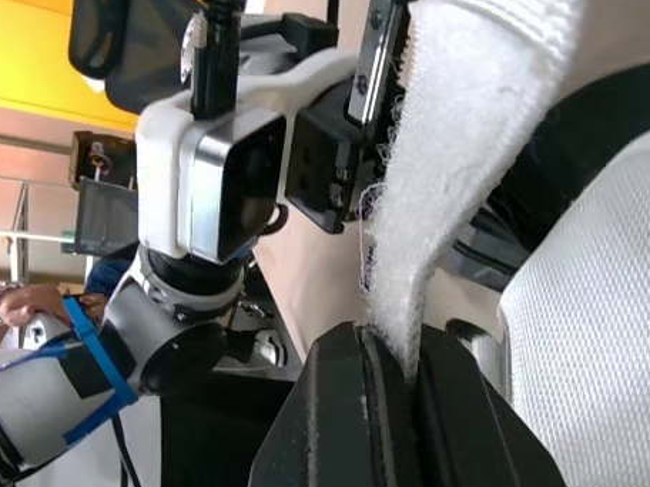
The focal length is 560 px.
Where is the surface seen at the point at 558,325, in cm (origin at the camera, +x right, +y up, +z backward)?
(5.9, -2.1, -14.0)

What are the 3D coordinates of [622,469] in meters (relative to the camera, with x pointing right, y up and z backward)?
(0.062, -0.047, -0.111)

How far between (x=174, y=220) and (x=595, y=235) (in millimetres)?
130

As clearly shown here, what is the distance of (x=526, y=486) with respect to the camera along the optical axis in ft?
0.19

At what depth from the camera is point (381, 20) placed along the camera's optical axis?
0.19m

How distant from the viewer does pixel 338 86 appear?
0.21 m

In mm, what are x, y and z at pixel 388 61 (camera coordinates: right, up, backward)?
(21, 62, -195)

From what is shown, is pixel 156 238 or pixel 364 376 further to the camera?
pixel 156 238

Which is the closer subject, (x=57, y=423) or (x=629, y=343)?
(x=629, y=343)

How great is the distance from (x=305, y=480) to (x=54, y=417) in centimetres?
29.7

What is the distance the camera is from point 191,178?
0.580ft

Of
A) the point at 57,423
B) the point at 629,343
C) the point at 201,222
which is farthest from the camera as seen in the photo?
the point at 57,423

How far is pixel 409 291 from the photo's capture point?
0.246 ft

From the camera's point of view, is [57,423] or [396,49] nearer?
[396,49]

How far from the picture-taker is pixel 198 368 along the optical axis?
35.1 centimetres

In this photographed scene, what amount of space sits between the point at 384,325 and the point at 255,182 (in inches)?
4.89

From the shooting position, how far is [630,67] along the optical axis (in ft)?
0.59

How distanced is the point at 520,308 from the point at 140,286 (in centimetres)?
23.5

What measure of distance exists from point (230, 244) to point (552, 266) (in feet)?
0.35

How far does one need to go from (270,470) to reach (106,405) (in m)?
0.29

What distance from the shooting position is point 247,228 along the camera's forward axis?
0.21m

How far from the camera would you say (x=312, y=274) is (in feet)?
1.30

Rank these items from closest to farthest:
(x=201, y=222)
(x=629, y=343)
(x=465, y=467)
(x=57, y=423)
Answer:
(x=465, y=467), (x=629, y=343), (x=201, y=222), (x=57, y=423)
